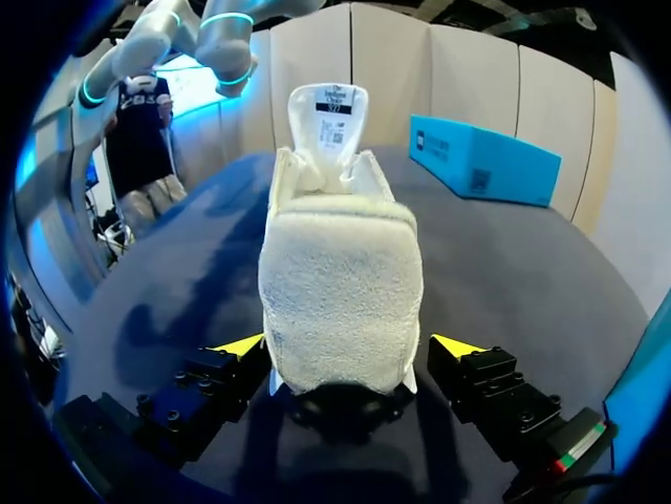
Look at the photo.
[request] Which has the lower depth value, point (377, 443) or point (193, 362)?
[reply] Point (193, 362).
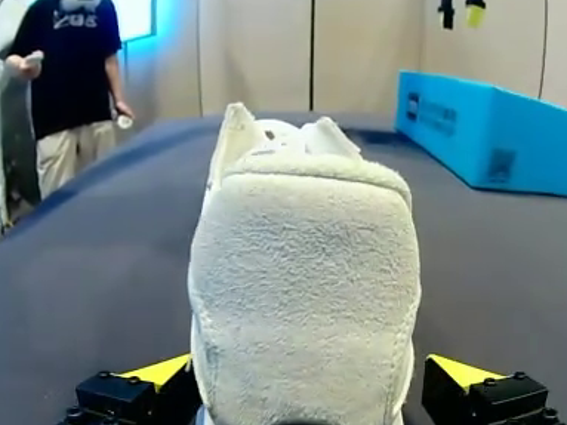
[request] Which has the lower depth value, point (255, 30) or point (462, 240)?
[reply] Point (462, 240).
